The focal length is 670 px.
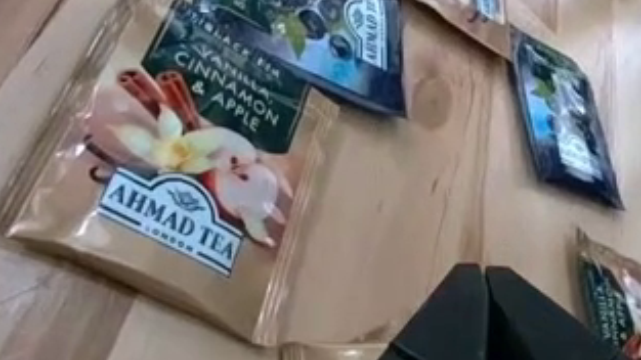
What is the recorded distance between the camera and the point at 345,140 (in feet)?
0.67

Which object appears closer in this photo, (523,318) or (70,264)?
(523,318)

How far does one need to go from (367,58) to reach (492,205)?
0.229 ft

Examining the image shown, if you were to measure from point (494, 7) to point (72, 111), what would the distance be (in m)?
0.19

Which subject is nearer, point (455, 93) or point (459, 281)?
point (459, 281)

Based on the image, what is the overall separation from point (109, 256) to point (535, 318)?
0.10 m

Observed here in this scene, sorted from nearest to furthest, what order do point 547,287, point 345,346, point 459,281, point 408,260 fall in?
point 459,281 → point 345,346 → point 408,260 → point 547,287

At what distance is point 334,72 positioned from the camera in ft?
0.68

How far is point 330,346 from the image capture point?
17.0 cm

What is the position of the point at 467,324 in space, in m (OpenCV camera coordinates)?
(0.018, 0.018, 0.079)

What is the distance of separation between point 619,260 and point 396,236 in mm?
126

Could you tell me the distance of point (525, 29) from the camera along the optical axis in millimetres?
302

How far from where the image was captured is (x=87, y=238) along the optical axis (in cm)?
14.5

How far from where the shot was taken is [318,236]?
184 mm

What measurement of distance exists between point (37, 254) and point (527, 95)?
7.84 inches

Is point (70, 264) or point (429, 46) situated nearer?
point (70, 264)

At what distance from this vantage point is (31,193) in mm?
145

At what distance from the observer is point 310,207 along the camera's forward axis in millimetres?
185

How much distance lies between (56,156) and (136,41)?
38 millimetres

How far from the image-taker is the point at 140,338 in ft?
0.48

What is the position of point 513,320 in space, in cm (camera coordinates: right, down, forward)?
(2.4, 1.8, 8.0)

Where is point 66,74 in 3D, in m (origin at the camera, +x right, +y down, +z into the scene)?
(-0.056, -0.024, 0.161)

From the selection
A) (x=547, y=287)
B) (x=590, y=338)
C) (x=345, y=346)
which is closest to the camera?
(x=590, y=338)
